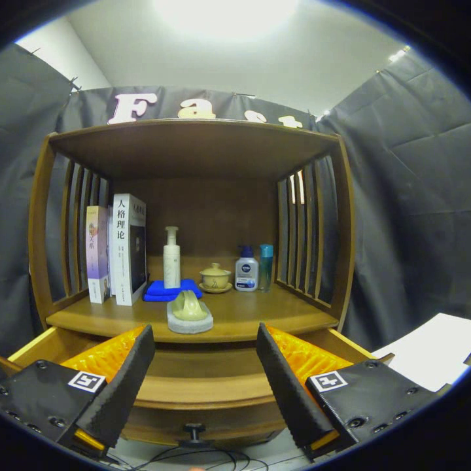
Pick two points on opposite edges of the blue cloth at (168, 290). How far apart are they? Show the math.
Real size ≈ 12.6 cm
Edges: (146, 291), (200, 289)
Size in the image = √((200 − 146)² + (291 − 289)²) = 54 px
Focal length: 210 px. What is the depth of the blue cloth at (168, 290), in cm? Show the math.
Distance from the camera = focal length × real size ÷ size in the image = 210 × 12.6 ÷ 54 = 49.0 cm
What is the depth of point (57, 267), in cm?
76.5
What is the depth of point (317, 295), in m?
0.410
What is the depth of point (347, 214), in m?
0.306
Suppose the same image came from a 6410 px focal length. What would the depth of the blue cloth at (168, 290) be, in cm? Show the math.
Distance from the camera = focal length × real size ÷ size in the image = 6410 × 12.6 ÷ 54 = 1495.7 cm
